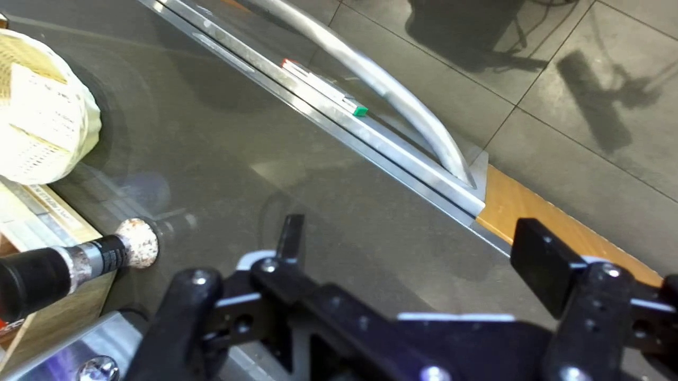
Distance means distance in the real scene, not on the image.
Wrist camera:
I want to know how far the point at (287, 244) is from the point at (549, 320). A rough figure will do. 269 mm
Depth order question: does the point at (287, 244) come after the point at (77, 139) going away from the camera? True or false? false
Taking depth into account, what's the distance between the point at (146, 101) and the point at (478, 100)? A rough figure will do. 928 mm
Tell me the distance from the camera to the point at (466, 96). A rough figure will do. 1117 mm
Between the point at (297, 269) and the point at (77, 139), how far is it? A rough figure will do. 390 mm
